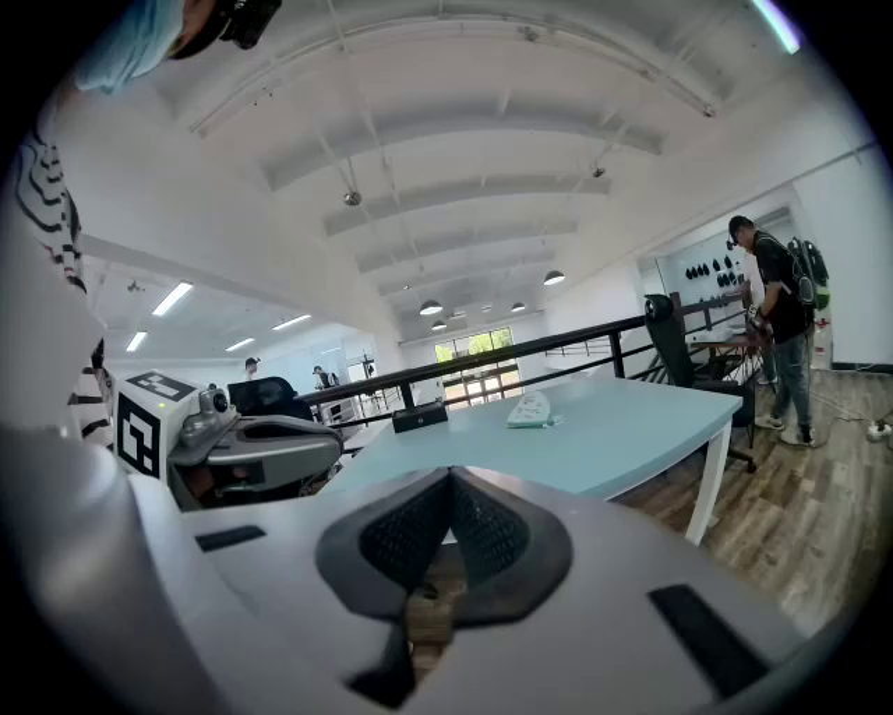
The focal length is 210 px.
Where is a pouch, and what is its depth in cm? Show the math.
Pixel: (530, 409)
Opposite edges: (512, 409), (550, 409)
Apparent size = 550 - 512 = 38 px
Actual size: about 13.5 cm
Depth = focal length * actual size / apparent size = 210 * 13.5 / 38 = 74.6 cm
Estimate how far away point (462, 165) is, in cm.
267.5
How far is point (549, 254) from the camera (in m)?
5.829
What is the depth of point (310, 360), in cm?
513.6
